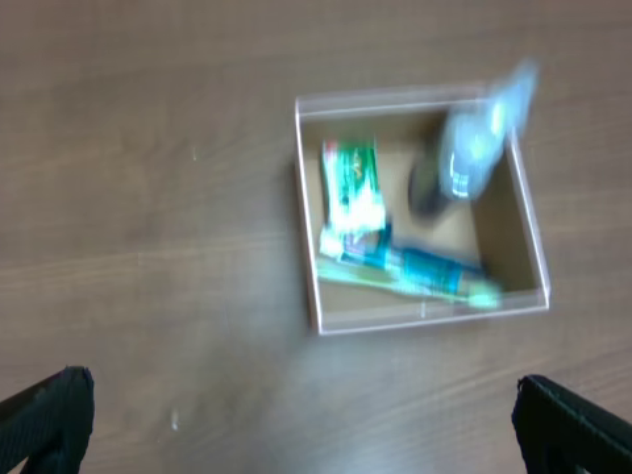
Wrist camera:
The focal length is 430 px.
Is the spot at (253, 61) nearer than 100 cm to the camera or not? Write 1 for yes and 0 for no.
1
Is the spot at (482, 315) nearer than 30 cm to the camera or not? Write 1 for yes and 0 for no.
0
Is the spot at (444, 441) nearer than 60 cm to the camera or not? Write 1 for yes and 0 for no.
1
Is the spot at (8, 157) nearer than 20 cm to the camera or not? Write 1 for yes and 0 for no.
0
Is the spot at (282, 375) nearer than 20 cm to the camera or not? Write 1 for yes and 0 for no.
0
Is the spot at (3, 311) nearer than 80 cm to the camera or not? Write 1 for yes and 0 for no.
1
